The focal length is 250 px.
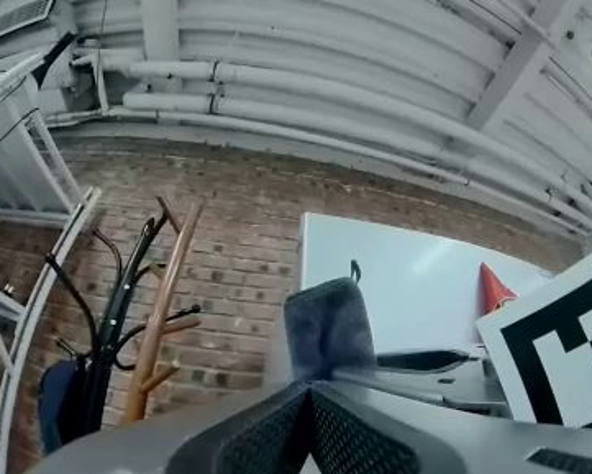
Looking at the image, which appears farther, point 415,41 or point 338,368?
point 415,41

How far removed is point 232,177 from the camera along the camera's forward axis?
1.198 meters

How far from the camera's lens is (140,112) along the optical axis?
1100 millimetres

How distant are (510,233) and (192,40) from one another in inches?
94.06

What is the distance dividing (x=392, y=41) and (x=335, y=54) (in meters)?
0.327

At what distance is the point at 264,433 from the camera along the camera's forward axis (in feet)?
0.230

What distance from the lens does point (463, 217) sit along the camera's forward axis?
1.405m

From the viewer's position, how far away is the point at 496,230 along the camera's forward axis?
141.6 centimetres

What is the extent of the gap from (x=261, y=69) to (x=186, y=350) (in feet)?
3.786

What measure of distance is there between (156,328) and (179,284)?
47.4 centimetres

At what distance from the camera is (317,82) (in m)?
1.031

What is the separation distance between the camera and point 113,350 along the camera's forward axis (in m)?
0.447

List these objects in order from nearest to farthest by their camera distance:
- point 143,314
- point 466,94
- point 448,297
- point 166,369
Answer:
point 448,297 → point 166,369 → point 143,314 → point 466,94

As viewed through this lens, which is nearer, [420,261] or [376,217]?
[420,261]

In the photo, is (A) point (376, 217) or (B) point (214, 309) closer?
(B) point (214, 309)

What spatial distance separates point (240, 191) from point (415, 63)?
1241 mm

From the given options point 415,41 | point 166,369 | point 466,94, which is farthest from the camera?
point 466,94

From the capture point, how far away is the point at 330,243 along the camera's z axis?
10.48 inches

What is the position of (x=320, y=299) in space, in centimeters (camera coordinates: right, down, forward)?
(1.7, 4.4, 17.1)

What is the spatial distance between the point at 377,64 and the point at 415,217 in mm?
912

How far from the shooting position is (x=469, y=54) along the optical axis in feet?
3.618

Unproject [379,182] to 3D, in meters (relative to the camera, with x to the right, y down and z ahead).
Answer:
(0.486, -0.322, 1.406)

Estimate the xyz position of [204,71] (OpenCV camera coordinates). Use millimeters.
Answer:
(-406, -739, 976)
